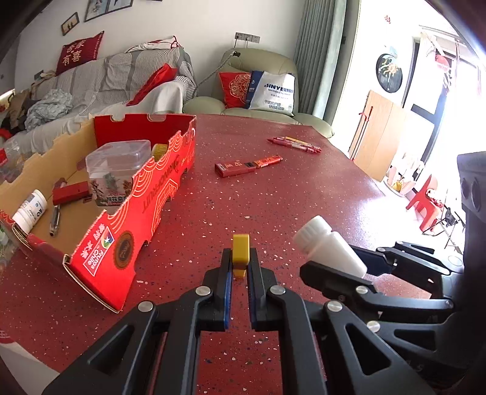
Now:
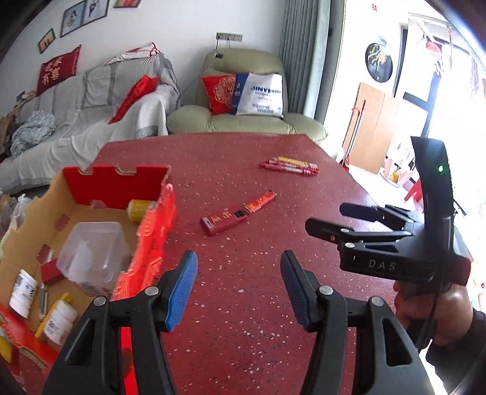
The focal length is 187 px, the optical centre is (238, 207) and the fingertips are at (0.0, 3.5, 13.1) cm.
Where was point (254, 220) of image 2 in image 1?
[261, 172]
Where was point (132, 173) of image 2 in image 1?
[161, 120]
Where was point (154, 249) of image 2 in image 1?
[175, 170]
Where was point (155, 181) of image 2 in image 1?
[181, 127]
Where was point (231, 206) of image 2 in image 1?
[242, 160]
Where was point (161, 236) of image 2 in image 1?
[181, 165]
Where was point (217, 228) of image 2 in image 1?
[229, 172]
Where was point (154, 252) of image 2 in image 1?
[174, 173]
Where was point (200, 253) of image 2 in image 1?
[212, 187]
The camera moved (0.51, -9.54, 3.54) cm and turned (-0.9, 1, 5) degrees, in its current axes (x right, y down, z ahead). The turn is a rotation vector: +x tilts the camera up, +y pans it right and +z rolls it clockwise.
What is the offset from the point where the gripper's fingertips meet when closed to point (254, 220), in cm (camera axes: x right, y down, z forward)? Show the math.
Match in image 1: (261, 172)
Lens distortion: small
Corrected for the turn = (261, 172) rotated by (0.9, -1, -5) degrees = (254, 167)
Parallax in y = 167 - 220 = -53 px
Pixels from centre = 167 - 207 = -40 px
Depth = (focal length · move down - pixels from centre · move ahead) / parallax = (187 · (-9.54) - (-40) · 3.54) / (-53) = (-1783.98 - (-141.6)) / (-53) = -1642.38 / (-53) = 31.0 cm
Right of the camera = (x - centre x) · depth / focal length = (254 - 238) · 31.0 / 187 = 2.7 cm
Down from the camera = (y - centre y) · depth / focal length = (220 - 207) · 31.0 / 187 = 2.2 cm
Offset = (right, down, depth) - fingertips = (2.7, 2.2, 31.0) - (0.0, 3.5, 13.1) = (2.7, -1.3, 17.9) cm
Between the fingers? no
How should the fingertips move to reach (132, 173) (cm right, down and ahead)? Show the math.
Match in image 1: (161, 120)
Lens distortion: too large to triangulate
Estimated depth ≈ 24.6 cm
Right of the camera ≈ -15.9 cm
Down from the camera ≈ -5.1 cm
Offset = (right, down, depth) - fingertips = (-15.9, -5.1, 24.6) - (0.0, 3.5, 13.1) = (-15.9, -8.6, 11.5) cm
Between the fingers? no
